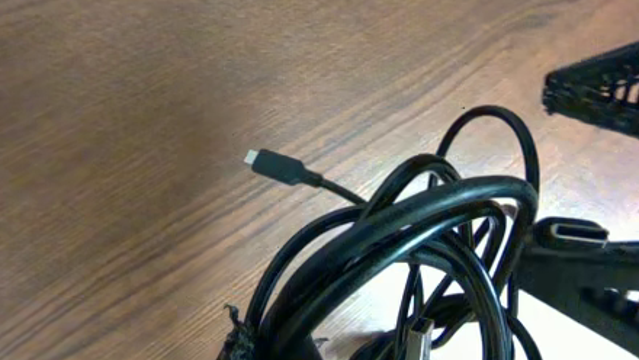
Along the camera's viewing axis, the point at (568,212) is 385 millimeters out.
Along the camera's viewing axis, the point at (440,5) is 358 millimeters out.
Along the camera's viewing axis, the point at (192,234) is 260 millimeters out.
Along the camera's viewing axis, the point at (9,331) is 216 millimeters out.
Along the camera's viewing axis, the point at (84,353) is 229 millimeters out.
